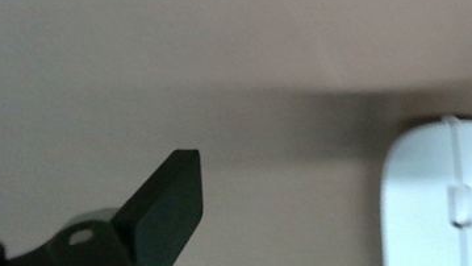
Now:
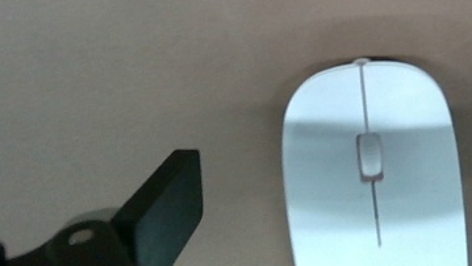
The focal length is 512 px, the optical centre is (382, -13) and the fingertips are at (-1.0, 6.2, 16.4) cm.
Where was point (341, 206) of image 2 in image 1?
[434, 248]
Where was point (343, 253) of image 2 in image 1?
out of view
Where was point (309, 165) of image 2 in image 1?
[406, 211]
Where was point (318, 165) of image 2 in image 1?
[414, 211]
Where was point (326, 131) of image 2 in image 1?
[422, 181]
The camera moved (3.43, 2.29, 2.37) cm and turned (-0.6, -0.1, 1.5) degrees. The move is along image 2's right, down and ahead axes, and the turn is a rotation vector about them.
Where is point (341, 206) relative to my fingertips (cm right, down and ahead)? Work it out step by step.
Same point in image 1: (434, 248)
Lens distortion: small
Corrected for the turn = (434, 248) rotated by (0.6, 0.1, -1.5) degrees = (441, 240)
Disparity in x = 441 − 341 = 100 px
Pixels from centre = 441 − 382 = 59 px
Depth = (focal length × move right − pixels from centre × move ahead) ÷ disparity = (512 × 3.43 − 59 × 2.37) ÷ 100 = (1756.16 − 139.83) ÷ 100 = 1616.33 ÷ 100 = 16.2 cm
Right of the camera = (x − centre x) × depth ÷ focal length = (341 − 382) × 16.2 ÷ 512 = -1.3 cm
Down from the camera = (y − centre y) × depth ÷ focal length = (206 − (-13)) × 16.2 ÷ 512 = 6.9 cm
Offset = (right, down, depth) − fingertips = (-1.3, 6.9, 16.2) − (-1.0, 6.2, 16.4) = (-0.3, 0.7, -0.2) cm
Between the fingers? yes
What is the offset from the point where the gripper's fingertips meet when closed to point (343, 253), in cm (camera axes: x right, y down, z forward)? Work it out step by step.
Same point in image 1: out of view, so can't triangulate
Depth by eye ≈ 16.4 cm
Right of the camera = (x − centre x) × depth ÷ focal length = (343 − 382) × 16.4 ÷ 512 = -1.2 cm
Down from the camera = (y − centre y) × depth ÷ focal length = (253 − (-13)) × 16.4 ÷ 512 = 8.5 cm
Offset = (right, down, depth) − fingertips = (-1.2, 8.5, 16.4) − (-1.0, 6.2, 16.4) = (-0.2, 2.3, 0.0) cm
Between the fingers? no
